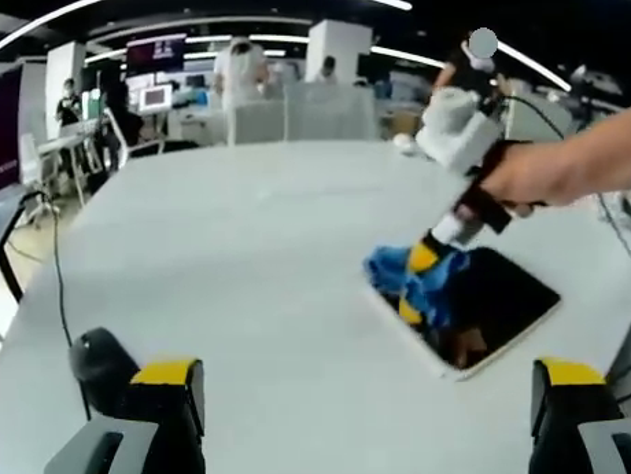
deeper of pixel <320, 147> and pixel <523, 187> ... pixel <320, 147>
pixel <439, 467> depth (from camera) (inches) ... 6
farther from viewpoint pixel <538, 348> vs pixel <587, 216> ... pixel <587, 216>
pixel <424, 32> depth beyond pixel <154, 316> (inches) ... 163
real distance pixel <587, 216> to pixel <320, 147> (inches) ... 38
